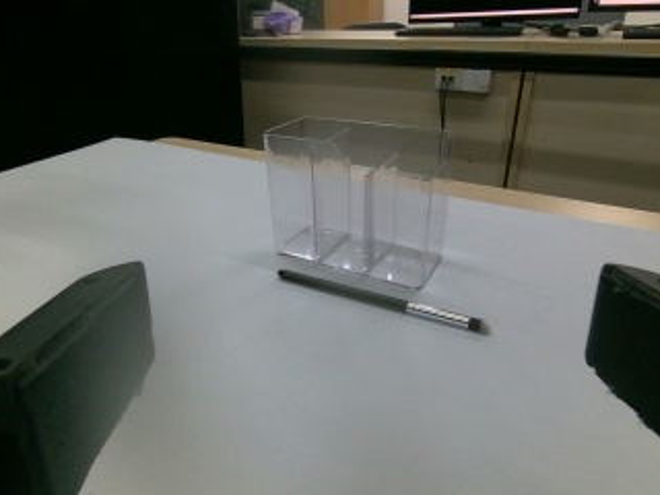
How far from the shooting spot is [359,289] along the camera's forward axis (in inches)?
12.40

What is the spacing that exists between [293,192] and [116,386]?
0.272m

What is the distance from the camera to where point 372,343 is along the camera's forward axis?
10.73 inches

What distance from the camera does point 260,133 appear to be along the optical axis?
1894mm

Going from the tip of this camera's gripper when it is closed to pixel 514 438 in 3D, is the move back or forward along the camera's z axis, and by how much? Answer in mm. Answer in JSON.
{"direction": "forward", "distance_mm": 98}

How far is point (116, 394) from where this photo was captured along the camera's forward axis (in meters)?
0.073

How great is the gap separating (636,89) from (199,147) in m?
1.221

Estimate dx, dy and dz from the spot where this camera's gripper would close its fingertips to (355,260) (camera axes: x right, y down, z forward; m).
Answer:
(0.011, 0.004, 0.222)

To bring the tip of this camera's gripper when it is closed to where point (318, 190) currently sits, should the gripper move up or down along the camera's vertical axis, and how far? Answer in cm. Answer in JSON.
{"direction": "up", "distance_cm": 4.7}

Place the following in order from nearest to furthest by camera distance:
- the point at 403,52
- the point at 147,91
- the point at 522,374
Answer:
the point at 522,374
the point at 403,52
the point at 147,91

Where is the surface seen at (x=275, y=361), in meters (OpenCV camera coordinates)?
(-0.032, 0.066, 0.260)

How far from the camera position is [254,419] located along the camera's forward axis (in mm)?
224

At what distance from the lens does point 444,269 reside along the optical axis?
34.4cm

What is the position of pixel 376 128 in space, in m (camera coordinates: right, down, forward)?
(0.035, -0.090, 0.341)

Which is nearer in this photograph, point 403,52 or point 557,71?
point 557,71

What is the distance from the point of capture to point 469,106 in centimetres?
147.9

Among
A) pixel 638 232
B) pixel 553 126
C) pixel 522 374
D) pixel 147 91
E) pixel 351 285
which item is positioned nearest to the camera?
pixel 522 374

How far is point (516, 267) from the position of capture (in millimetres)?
343

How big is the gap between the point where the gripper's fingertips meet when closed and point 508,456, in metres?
0.145

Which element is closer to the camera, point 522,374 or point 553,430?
point 553,430

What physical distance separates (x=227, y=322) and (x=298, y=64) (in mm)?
1579

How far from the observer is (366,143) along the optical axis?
349mm

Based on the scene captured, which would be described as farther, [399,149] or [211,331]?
[399,149]

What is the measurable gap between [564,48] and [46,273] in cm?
116.1

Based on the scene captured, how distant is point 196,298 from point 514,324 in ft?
0.703

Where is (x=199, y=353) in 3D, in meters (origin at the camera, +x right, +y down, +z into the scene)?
(-0.079, 0.064, 0.268)

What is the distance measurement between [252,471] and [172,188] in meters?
0.381
